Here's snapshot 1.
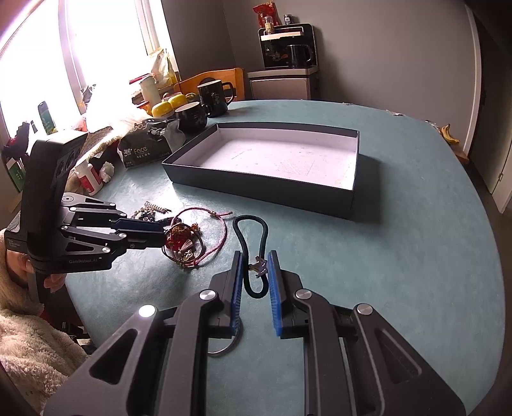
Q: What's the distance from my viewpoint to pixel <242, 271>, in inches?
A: 3.9
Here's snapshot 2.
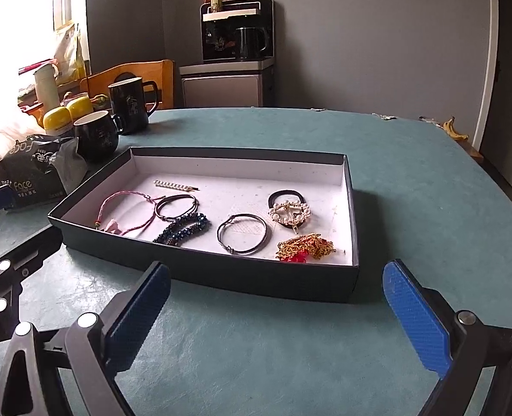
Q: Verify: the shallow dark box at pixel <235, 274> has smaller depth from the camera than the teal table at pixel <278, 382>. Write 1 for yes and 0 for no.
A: 0
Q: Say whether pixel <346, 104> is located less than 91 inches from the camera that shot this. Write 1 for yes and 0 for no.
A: 1
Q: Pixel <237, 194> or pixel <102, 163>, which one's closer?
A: pixel <237, 194>
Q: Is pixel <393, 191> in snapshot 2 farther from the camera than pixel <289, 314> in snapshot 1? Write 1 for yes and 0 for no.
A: 1
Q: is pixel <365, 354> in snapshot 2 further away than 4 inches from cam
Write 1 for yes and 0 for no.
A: 1
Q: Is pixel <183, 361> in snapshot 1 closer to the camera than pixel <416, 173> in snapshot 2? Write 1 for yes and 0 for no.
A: 1
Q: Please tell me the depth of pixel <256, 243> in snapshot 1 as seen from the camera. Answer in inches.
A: 8.1
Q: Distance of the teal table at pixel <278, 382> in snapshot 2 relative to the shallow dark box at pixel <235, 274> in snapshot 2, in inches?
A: 3.1
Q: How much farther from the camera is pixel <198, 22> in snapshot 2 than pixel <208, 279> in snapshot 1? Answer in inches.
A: 41.1
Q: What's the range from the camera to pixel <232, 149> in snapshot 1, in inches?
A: 14.5
